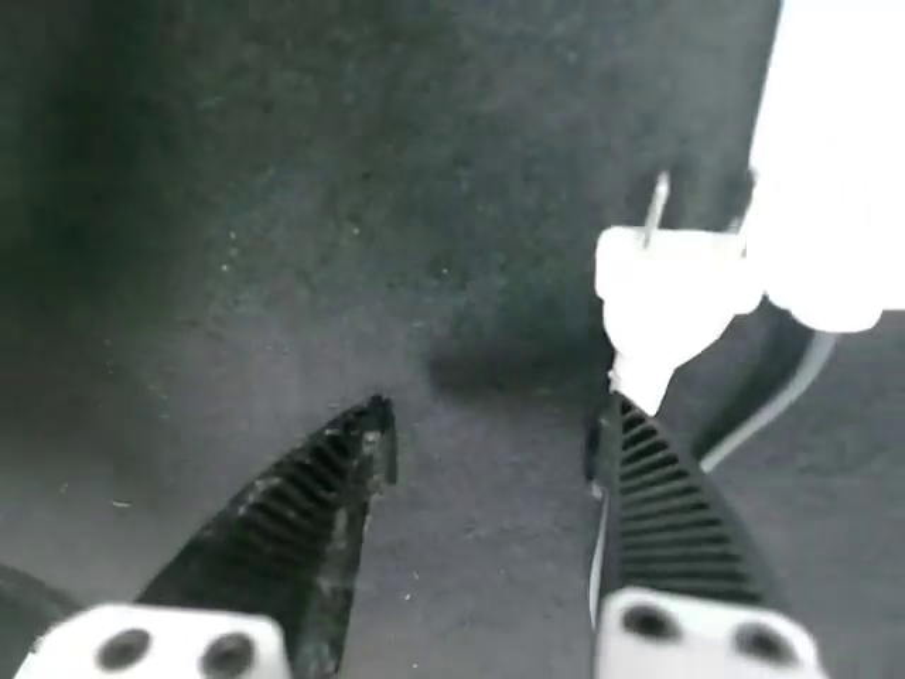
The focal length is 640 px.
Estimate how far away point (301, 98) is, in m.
0.10
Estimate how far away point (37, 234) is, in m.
0.12
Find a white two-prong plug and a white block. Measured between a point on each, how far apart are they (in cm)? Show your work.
White two-prong plug: at (666, 300), depth ≈ 10.3 cm
White block: at (835, 154), depth ≈ 8.7 cm
Gap across the image ≈ 2.5 cm
Depth gap = 10.3 − 8.7 = 1.6 cm
Total distance = √(gap across the image² + depth gap²) = √(2.5² + 1.6²) = 3.0 cm
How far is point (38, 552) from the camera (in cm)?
21.1
